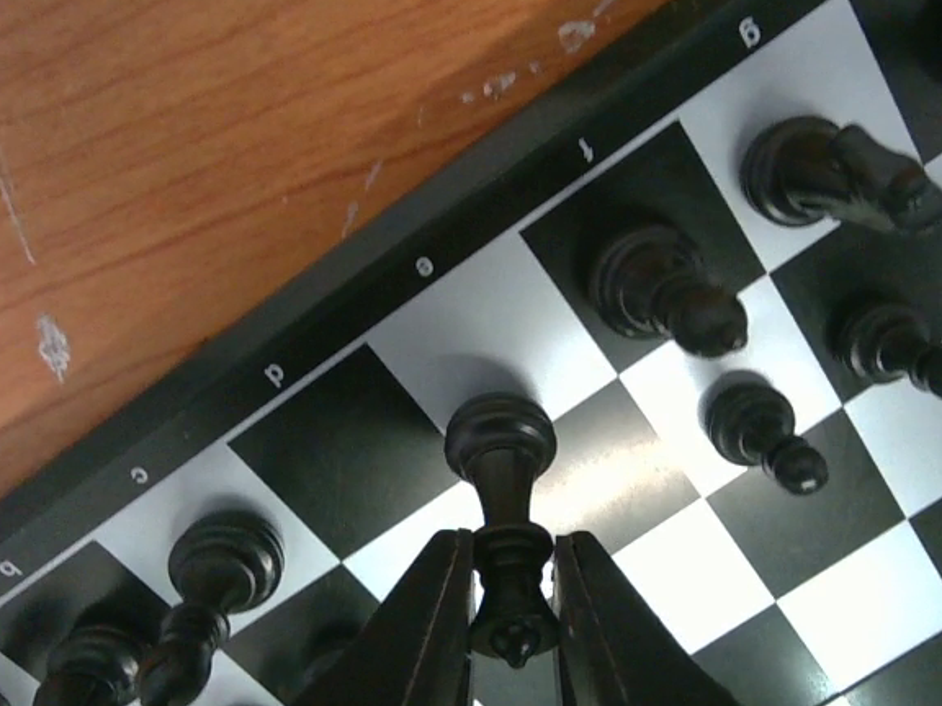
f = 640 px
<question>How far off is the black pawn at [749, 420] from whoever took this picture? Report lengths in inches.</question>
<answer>4.4 inches</answer>
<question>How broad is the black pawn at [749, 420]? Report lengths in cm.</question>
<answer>1.2 centimeters</answer>
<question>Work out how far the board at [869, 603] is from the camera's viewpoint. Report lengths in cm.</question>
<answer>13.5 centimeters</answer>
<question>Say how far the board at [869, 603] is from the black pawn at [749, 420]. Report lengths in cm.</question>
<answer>5.9 centimeters</answer>
